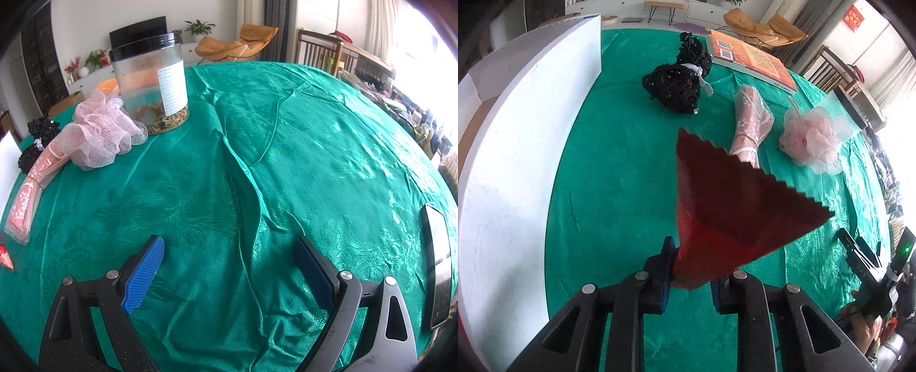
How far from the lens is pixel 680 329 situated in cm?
12.1

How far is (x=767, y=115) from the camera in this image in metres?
0.202

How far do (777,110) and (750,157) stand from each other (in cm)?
18.4

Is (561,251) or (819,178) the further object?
(819,178)

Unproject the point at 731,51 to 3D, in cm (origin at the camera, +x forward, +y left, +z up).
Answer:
(26.0, -8.6, 29.4)

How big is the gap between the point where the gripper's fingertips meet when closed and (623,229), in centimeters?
5.6

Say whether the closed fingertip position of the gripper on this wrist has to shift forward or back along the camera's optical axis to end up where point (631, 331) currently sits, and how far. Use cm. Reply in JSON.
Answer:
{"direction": "back", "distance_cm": 8.7}

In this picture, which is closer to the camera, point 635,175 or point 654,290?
point 654,290

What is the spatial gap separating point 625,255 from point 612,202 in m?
0.046

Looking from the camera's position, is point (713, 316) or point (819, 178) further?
point (819, 178)

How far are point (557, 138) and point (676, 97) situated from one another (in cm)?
12.8

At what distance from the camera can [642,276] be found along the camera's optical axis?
7.5cm

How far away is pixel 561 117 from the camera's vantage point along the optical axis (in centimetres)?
12.4

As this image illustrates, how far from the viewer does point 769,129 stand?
8.05 inches

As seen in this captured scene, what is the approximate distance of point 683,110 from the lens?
7.12 inches

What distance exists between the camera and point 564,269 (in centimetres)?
11.2

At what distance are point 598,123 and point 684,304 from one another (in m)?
0.198

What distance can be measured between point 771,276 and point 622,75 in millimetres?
316

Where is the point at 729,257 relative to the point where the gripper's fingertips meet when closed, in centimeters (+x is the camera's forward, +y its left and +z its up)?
(-7.6, -1.3, 1.5)

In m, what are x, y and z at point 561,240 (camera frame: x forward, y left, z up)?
(0.119, 0.111, -0.038)

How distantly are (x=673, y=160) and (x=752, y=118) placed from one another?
9.9cm

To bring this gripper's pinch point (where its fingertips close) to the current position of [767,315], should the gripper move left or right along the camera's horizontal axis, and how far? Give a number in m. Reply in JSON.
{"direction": "right", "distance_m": 0.028}

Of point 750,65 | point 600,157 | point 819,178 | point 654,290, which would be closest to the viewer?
point 654,290

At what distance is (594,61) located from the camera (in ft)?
0.507

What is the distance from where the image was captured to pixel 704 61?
18.3 centimetres

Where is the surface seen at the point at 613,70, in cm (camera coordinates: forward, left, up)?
(19.7, 11.4, 19.1)

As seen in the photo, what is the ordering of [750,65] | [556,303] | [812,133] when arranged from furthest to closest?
[750,65], [812,133], [556,303]
